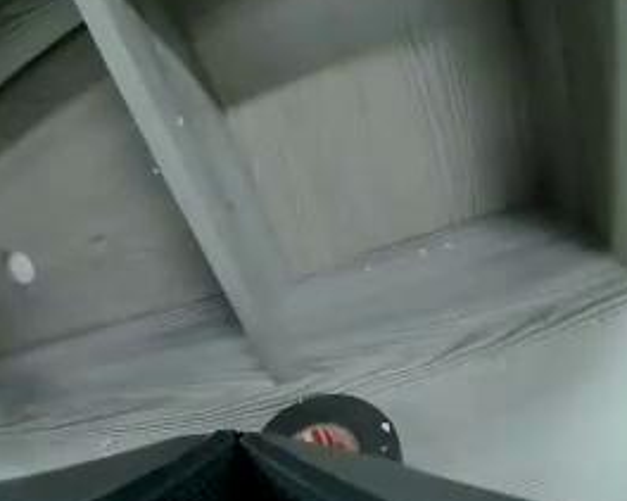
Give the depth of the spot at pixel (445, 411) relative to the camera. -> Roughly 0.178 m
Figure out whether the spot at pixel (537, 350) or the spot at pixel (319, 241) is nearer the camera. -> The spot at pixel (537, 350)
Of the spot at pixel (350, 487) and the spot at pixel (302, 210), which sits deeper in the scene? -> The spot at pixel (302, 210)
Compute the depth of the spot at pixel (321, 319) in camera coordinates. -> Roughly 0.276 m
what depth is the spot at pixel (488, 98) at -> Roughly 0.274 m
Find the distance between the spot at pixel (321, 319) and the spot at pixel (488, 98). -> Roughly 0.221 m
